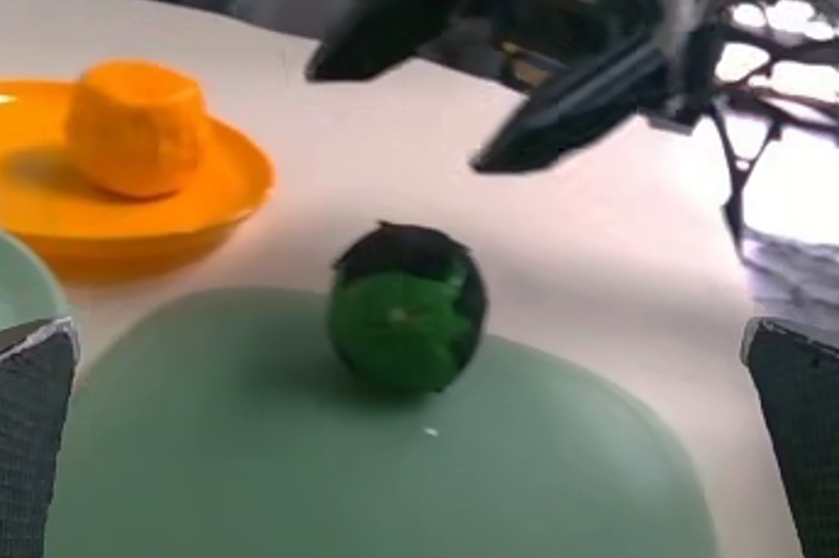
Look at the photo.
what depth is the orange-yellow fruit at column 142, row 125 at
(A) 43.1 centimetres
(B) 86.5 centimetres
A

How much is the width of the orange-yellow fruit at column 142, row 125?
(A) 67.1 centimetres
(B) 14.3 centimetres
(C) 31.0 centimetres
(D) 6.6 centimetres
D

